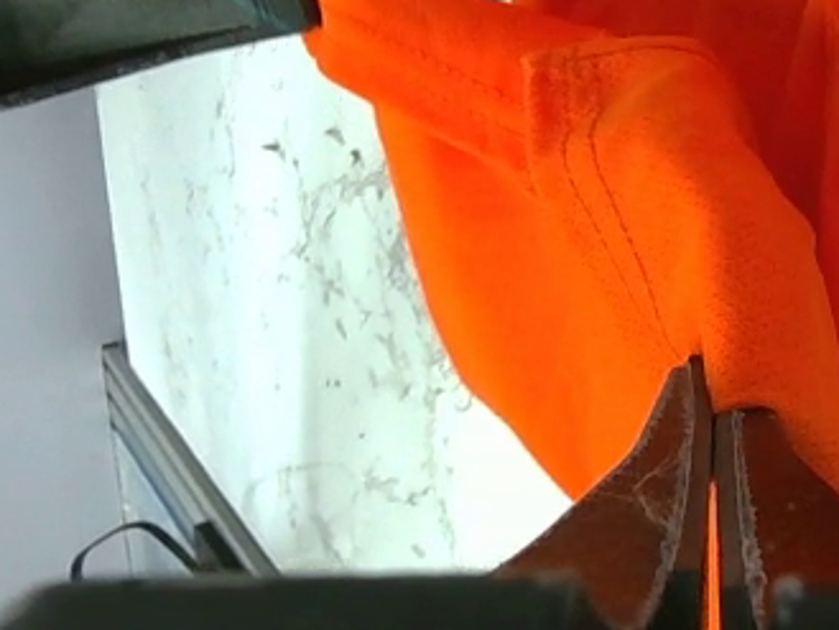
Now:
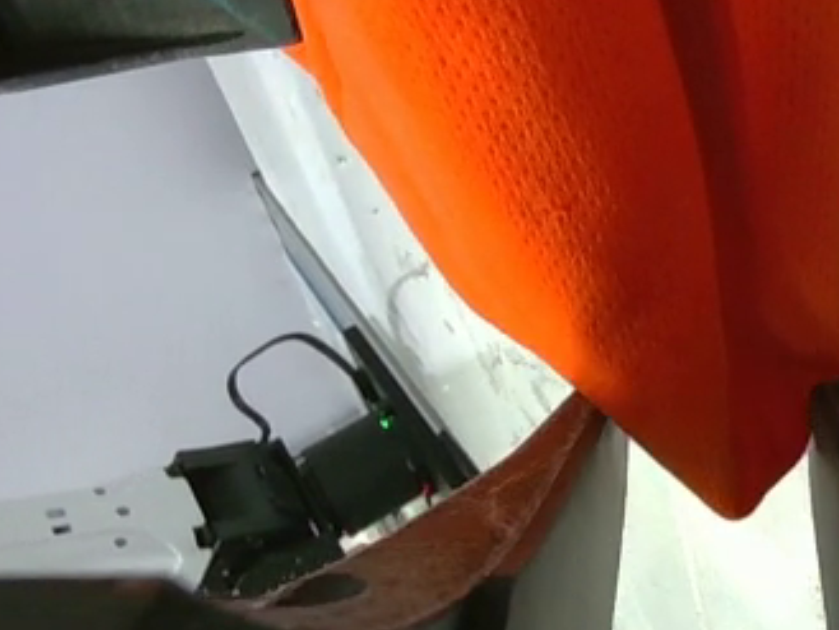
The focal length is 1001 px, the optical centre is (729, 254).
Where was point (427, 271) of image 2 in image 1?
[417, 500]
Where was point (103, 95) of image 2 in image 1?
out of view
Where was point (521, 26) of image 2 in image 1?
out of view
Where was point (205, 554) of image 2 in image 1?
out of view
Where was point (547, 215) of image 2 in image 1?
out of view
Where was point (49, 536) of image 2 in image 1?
out of view
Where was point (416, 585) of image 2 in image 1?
on the gripper
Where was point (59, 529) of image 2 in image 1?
out of view
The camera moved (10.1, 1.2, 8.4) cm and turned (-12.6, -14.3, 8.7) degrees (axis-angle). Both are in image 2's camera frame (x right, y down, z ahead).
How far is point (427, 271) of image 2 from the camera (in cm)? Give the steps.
Same point in image 1: (417, 500)
Lens distortion: small
With the camera's turn undone = (417, 500) rotated by (12.6, 14.3, -8.7) degrees = (703, 292)
Shift in x = 703 - 427 = 276 px
Pixels from centre = 703 - 729 = -26 px
Depth = (focal length · move right - pixels from centre · move ahead) / shift = (1001 · 10.1 - (-26) · 8.4) / 276 = (10110.1 - (-218.4)) / 276 = 10328.5 / 276 = 37.4 cm
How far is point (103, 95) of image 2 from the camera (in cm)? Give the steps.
Same point in image 1: out of view, so can't triangulate
Depth by eye ≈ 71.7 cm
